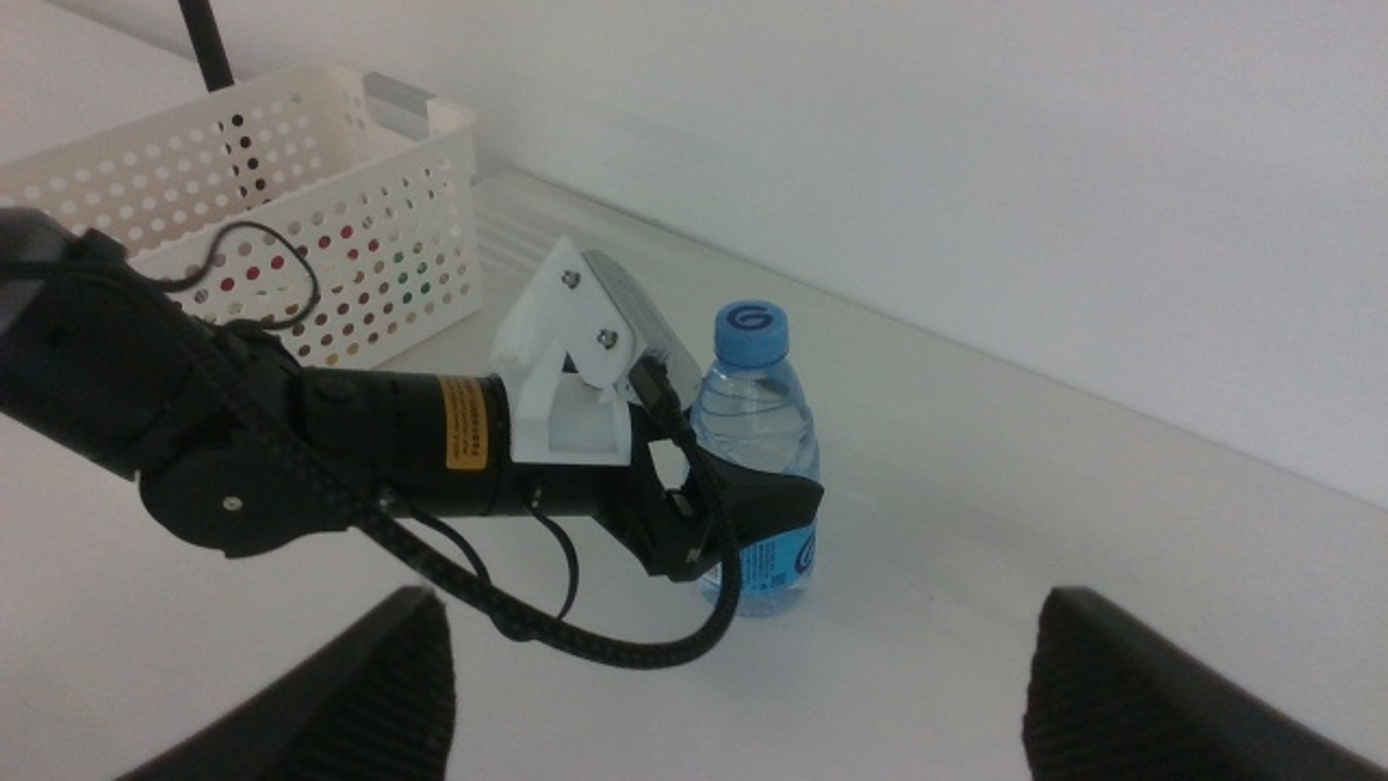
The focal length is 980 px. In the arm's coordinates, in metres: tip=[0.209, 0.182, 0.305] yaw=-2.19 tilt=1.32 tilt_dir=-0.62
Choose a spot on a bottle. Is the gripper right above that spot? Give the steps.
Bottle: at (749, 415)
Spot straight below the gripper: below the picture
Gap right in the picture ≈ 0.014 m
Gap up in the picture ≈ 0.262 m
Picture right, in the arm's axes = (cos(yaw), sin(yaw)) = (cos(-2.19), sin(-2.19)) = (-0.580, -0.814)
Picture up, in the arm's axes = (-sin(yaw), cos(yaw)) = (0.814, -0.580)
Move = gap right × picture right + gap up × picture up = 0.014 × (-0.580, -0.814) + 0.262 × (0.814, -0.580) = (0.205, -0.163) m
Target = tip + move = (0.209, 0.182) + (0.205, -0.163) = (0.414, 0.019) m
Distance to move = √(0.205² + (-0.163)²) = 0.262 m
Lined up (within 0.02 m)? 0.262 ≥ 0.02, so no
